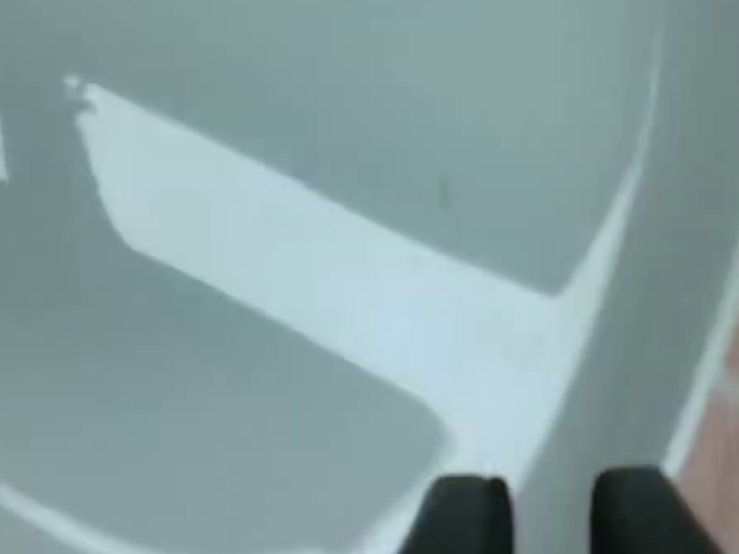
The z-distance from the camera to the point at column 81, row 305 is 0.252 metres.
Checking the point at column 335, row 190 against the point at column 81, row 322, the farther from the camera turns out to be the point at column 81, row 322.
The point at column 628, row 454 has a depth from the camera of 0.203 metres.
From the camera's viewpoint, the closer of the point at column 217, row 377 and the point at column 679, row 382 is the point at column 679, row 382.
